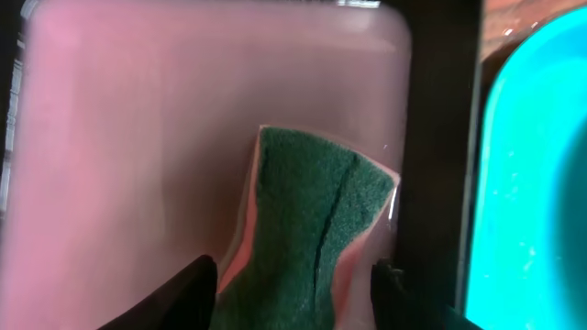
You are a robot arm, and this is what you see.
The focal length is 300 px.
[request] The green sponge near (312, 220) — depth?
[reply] Close to 9.1 cm.
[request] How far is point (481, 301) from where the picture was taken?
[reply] About 11.8 cm from the camera.
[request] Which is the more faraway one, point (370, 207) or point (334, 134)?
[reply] Point (334, 134) sits farther back.
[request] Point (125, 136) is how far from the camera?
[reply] Looks like 13.1 cm.
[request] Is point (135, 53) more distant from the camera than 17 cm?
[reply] no
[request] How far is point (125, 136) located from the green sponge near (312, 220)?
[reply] About 9.5 cm.
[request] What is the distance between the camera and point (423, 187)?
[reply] Point (423, 187) sits about 11.8 cm away.
